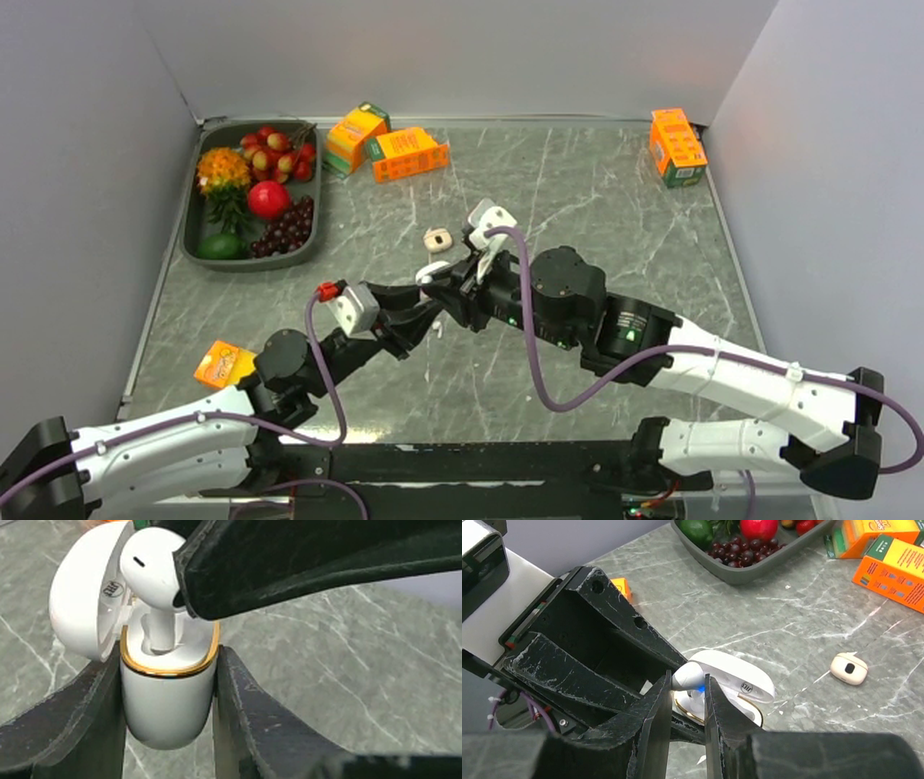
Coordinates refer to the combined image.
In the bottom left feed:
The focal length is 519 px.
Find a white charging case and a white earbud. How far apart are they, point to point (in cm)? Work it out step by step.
White charging case: at (165, 698), depth ≈ 11.6 cm
White earbud: at (151, 569), depth ≈ 10.3 cm
Difference in the image plane ≈ 2.8 cm
Depth difference = 11.6 - 10.3 = 1.3 cm
Total distance = sqrt(difference in the image plane^2 + depth difference^2) = sqrt(2.8^2 + 1.3^2) = 3.1 cm
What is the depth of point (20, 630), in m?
0.58
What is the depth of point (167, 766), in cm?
44.2
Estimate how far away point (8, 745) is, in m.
0.08
